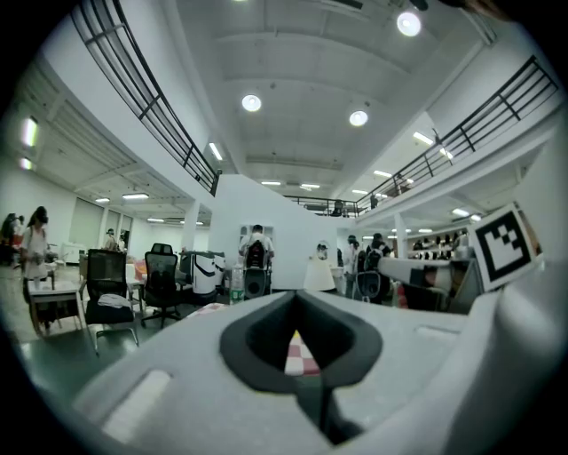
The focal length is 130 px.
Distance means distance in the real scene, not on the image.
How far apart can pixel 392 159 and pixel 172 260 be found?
760.1 cm

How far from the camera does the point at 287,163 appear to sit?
6193 millimetres

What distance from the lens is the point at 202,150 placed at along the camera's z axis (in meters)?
2.987

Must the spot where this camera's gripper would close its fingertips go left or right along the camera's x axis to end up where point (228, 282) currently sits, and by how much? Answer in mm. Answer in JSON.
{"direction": "left", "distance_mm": 1443}

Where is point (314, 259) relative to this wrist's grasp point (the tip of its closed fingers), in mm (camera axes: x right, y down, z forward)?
(622, 815, 3355)

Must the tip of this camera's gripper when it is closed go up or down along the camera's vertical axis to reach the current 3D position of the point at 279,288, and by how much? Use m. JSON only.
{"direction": "down", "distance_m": 1.550}

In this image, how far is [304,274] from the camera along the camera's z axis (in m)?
3.414

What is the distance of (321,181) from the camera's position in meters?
7.599

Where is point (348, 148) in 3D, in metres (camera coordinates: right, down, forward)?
(2.488, -3.369, 5.065)

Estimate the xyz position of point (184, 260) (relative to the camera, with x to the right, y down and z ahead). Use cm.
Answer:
(-200.2, 64.7, 207.6)

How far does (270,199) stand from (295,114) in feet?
10.211

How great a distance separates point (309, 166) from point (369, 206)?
345.5cm

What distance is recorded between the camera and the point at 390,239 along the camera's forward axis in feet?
22.434

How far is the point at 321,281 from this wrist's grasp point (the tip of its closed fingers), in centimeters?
70.6

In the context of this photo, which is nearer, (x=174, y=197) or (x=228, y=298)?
(x=228, y=298)

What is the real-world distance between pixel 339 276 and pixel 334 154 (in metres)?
5.204

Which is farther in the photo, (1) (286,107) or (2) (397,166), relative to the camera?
(2) (397,166)

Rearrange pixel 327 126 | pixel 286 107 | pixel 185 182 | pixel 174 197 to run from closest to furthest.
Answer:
1. pixel 185 182
2. pixel 174 197
3. pixel 286 107
4. pixel 327 126

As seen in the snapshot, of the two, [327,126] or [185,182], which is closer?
[185,182]

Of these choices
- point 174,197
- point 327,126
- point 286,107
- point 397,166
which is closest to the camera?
point 174,197

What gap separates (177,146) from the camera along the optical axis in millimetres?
2028

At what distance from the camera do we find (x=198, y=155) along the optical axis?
9.338 feet

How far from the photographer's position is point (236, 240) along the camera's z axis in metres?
3.349

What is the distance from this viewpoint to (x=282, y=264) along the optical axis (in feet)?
11.067

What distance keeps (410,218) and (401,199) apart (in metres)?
1.178

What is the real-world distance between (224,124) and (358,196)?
7.827 meters

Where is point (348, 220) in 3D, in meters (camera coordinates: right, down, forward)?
(2.421, -0.236, 5.380)
